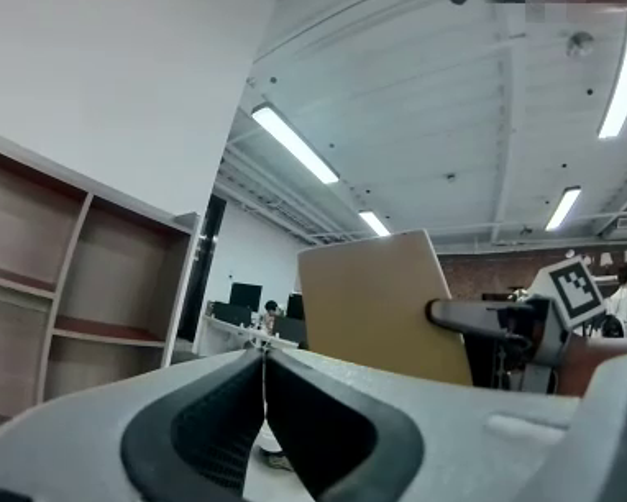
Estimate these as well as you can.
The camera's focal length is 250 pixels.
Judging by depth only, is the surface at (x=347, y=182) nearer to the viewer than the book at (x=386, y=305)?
No.
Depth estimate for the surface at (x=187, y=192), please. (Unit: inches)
26.2 inches.
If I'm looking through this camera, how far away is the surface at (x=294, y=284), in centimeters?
530.0 centimeters.
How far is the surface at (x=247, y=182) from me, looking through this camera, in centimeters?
364.5 centimeters.
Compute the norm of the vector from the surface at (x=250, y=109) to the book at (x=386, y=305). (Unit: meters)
2.195 meters.
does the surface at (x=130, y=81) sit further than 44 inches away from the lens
No.
